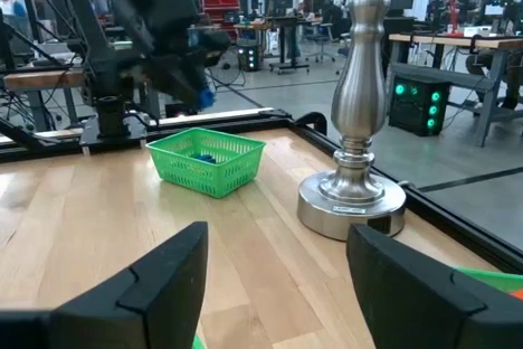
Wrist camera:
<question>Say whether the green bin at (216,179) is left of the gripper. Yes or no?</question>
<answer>yes</answer>
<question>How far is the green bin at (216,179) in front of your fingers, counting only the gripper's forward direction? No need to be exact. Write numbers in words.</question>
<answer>fourteen inches</answer>
